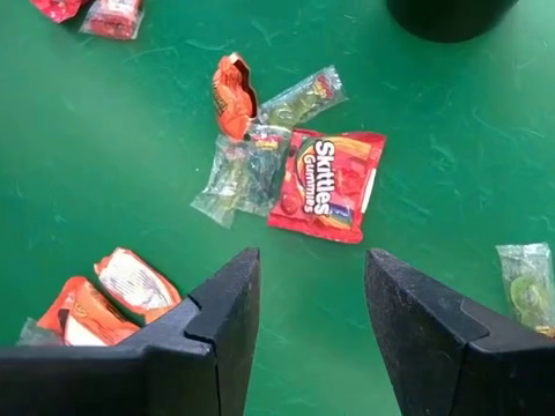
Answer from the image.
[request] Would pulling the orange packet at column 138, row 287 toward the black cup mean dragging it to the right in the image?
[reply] yes
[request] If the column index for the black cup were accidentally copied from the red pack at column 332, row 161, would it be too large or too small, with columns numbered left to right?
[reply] too small
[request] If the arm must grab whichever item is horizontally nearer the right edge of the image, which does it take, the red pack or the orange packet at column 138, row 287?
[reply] the red pack
